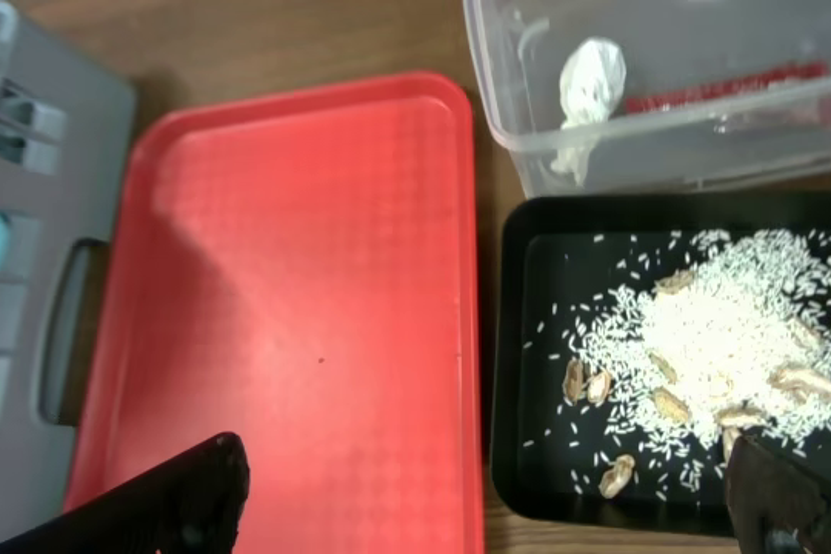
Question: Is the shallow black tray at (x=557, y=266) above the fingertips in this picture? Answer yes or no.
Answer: Yes.

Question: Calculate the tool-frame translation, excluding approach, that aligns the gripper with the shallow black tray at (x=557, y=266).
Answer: 4.7 cm to the right and 6.3 cm down.

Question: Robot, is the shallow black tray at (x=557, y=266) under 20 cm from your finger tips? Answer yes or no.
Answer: No.

